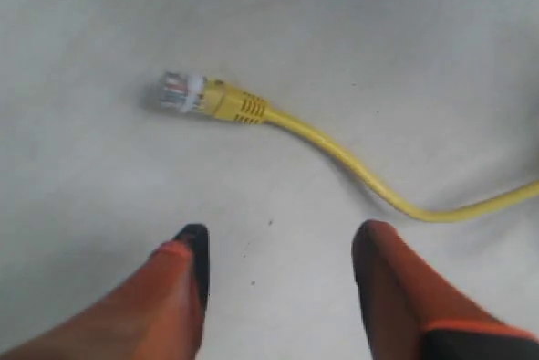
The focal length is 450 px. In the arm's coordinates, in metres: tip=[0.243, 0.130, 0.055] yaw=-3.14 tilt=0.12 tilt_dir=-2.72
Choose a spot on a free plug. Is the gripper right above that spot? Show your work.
Free plug: pixel (183, 94)
Spot straight below the gripper: (268, 166)
Error right in the picture ≈ -0.030 m
Error up in the picture ≈ 0.035 m
Picture right, in the arm's axes = (cos(yaw), sin(yaw)) = (cos(-3.14), sin(-3.14)) = (-1.000, -0.002)
Picture up, in the arm's axes = (-sin(yaw), cos(yaw)) = (0.002, -1.000)
Move = error right * picture right + error up * picture up = -0.030 * (-1.000, -0.002) + 0.035 * (0.002, -1.000) = (0.030, -0.035) m
Goal = tip + move = (0.243, 0.130) + (0.030, -0.035) = (0.273, 0.095) m
Distance to move = sqrt(0.030^2 + (-0.035)^2) = 0.046 m
Lined up (within 0.02 m)? 0.046 >= 0.02, so no
